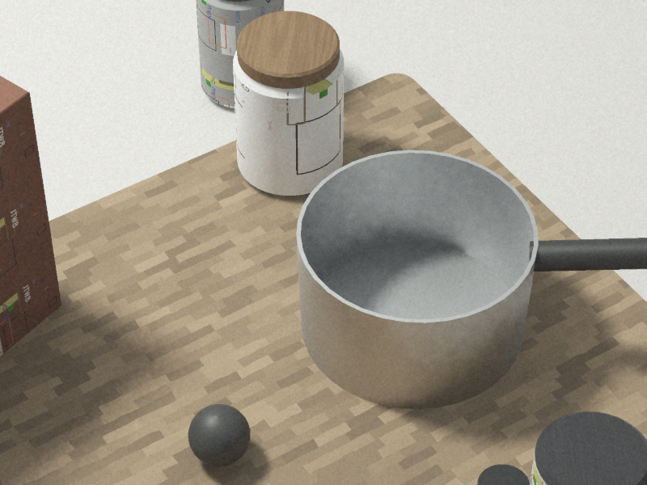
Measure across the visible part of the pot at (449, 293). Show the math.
Actual span ≈ 18.3 cm
Opposite edges: (399, 408), (501, 177)
Apparent span = √((501 - 399)² + (408 - 177)²) = 253 px
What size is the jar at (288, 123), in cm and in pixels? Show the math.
Actual span ≈ 14.4 cm
Opposite edges: (288, 10), (288, 195)
Apparent span = 195 - 10 = 185 px
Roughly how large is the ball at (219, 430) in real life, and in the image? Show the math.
Actual span ≈ 4.2 cm
Opposite edges: (219, 404), (219, 466)
Apparent span = 466 - 404 = 62 px
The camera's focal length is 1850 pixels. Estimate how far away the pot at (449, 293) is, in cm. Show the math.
Depth = focal length × actual span / apparent span = 1850 × 18.3 / 253 = 133.8 cm
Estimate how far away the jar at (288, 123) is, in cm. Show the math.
Depth = focal length × actual span / apparent span = 1850 × 14.4 / 185 = 144.0 cm
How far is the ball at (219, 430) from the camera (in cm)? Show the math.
Depth = focal length × actual span / apparent span = 1850 × 4.2 / 62 = 125.3 cm
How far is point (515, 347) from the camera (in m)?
1.327
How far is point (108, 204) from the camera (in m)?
1.455
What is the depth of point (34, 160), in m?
1.268
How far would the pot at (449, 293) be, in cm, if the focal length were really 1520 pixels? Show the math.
Depth = focal length × actual span / apparent span = 1520 × 18.3 / 253 = 109.9 cm
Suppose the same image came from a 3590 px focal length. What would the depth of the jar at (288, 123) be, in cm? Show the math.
Depth = focal length × actual span / apparent span = 3590 × 14.4 / 185 = 279.4 cm
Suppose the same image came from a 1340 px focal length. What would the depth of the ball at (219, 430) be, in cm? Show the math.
Depth = focal length × actual span / apparent span = 1340 × 4.2 / 62 = 90.8 cm
